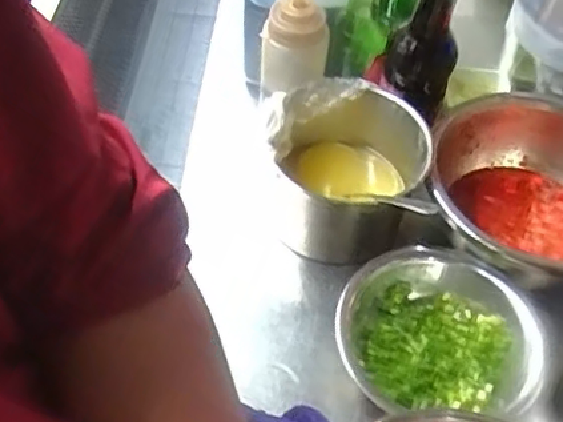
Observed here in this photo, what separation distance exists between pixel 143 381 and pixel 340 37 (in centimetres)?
49.4

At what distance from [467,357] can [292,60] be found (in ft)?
1.067

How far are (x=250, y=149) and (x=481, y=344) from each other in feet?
3.820

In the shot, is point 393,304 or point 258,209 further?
point 258,209

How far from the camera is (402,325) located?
2.251ft

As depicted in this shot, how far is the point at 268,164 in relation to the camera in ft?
5.734

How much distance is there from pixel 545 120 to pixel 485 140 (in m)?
0.065

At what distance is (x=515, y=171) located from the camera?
0.803 meters

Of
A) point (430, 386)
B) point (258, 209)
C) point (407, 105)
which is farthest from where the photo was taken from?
point (258, 209)

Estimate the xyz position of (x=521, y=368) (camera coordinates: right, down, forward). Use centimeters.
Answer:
(20.7, 13.5, 65.8)

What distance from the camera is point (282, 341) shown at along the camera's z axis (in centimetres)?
68.7

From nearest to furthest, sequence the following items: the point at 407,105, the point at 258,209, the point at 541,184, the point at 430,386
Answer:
the point at 430,386
the point at 407,105
the point at 541,184
the point at 258,209

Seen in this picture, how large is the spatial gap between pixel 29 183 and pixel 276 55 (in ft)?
1.602

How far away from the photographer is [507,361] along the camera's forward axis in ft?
2.174

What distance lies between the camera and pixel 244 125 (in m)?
1.758

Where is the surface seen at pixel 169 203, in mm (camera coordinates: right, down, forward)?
(-56, -4, 374)

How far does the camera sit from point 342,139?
0.817m

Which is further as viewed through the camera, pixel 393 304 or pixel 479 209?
pixel 479 209

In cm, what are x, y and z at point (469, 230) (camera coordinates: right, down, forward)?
(16.5, 1.7, 66.2)

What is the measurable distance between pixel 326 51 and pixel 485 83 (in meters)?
0.221

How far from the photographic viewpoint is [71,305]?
1.124ft

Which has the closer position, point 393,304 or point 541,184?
point 393,304

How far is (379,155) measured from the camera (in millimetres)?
793
